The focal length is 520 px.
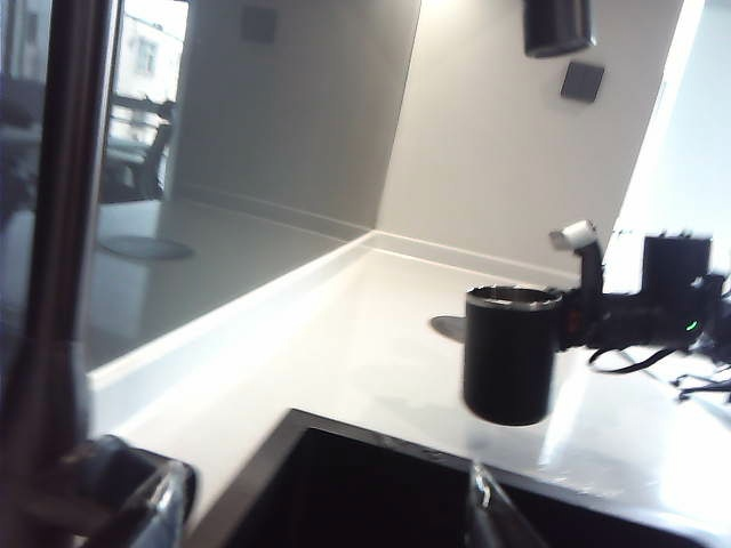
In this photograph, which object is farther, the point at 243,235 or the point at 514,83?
the point at 514,83

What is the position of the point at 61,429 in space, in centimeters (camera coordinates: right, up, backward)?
(-14.2, -7.0, -23.6)

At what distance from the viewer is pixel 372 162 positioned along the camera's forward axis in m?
1.23

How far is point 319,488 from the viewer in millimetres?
468

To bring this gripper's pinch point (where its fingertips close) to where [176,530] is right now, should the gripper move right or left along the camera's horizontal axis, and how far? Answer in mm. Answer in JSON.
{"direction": "left", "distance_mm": 27}

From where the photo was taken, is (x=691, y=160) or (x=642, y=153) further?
(x=691, y=160)

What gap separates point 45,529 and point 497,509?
0.783 feet

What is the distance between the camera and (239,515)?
1.140 ft

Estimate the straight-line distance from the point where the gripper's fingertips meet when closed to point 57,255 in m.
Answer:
0.18

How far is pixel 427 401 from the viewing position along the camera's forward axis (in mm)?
587

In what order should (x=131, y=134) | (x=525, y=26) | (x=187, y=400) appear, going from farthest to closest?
(x=187, y=400) > (x=131, y=134) > (x=525, y=26)

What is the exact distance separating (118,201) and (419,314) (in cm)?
61.4

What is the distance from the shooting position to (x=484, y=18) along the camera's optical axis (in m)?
1.28

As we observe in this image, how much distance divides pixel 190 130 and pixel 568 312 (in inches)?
15.66

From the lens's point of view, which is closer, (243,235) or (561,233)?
(561,233)

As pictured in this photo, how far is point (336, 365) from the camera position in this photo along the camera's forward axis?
0.63 metres

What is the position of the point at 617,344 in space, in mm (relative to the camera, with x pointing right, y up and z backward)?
(243, -69, -523)

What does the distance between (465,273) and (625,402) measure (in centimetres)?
71.6

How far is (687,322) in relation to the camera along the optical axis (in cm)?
51.6

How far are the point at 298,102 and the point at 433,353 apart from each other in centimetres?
39.6

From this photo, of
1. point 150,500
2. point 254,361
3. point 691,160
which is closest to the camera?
point 150,500

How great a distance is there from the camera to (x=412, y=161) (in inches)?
54.54

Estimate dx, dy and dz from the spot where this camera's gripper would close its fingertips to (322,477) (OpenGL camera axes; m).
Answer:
(-0.038, -0.145, -0.374)

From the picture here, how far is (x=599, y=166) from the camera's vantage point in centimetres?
129.0

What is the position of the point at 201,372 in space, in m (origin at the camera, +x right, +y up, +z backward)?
(-0.183, -0.103, -0.547)

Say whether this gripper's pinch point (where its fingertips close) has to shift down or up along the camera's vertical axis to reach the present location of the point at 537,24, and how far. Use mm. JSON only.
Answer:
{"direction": "up", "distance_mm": 126}

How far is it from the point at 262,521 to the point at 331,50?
0.66m
